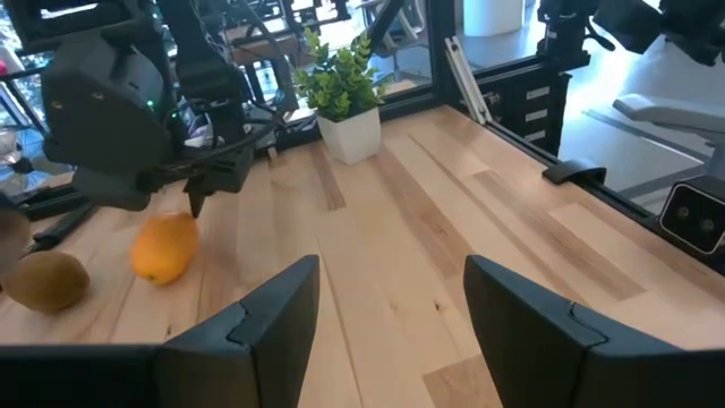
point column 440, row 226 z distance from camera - 0.368 metres
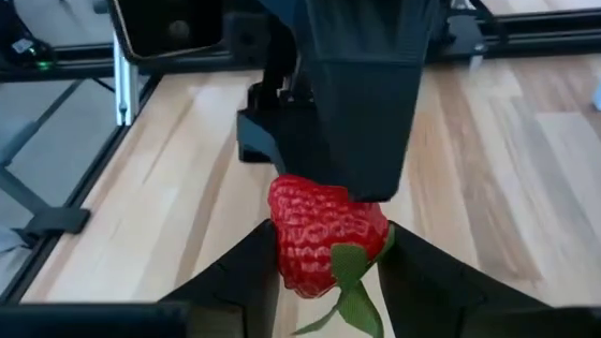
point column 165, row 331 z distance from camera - 0.035 metres
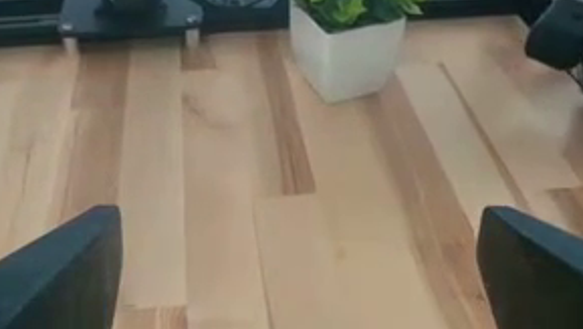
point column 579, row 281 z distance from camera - 0.083 metres
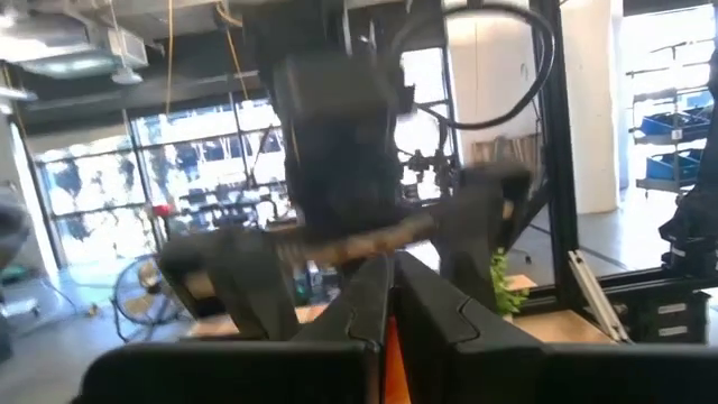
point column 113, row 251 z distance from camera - 4.040 metres
